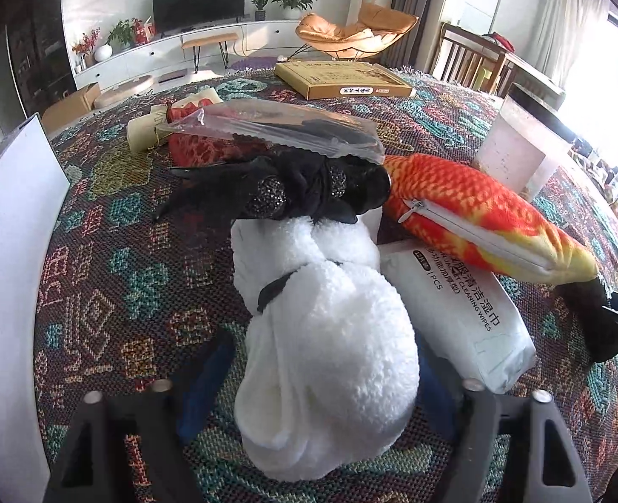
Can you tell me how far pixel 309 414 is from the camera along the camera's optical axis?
6.7cm

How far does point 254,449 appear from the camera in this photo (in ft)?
0.224

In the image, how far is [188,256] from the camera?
156mm

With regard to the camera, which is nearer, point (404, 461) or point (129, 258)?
point (404, 461)

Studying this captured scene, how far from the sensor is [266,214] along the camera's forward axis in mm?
89

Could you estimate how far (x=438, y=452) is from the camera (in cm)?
9.9

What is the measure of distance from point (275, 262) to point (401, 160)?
11.0cm

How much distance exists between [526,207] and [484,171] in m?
0.127

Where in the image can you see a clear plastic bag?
(270,130)

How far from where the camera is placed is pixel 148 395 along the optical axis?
60 mm

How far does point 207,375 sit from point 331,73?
0.393 metres

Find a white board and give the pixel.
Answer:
(6, 268)

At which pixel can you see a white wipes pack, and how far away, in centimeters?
(457,311), 12.3 centimeters

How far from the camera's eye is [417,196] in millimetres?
134

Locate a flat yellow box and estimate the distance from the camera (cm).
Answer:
(342, 79), 30.7 cm

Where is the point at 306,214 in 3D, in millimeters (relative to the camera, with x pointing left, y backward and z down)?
(1, -100, -14)

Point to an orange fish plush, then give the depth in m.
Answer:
[478, 217], 0.110 m

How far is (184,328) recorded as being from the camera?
130 millimetres

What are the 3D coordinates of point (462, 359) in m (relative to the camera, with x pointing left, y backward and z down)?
(-0.078, -0.108, 0.054)

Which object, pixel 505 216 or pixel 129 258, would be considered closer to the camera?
pixel 505 216

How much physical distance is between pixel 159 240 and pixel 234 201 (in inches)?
4.52

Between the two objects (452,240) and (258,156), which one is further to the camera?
(452,240)
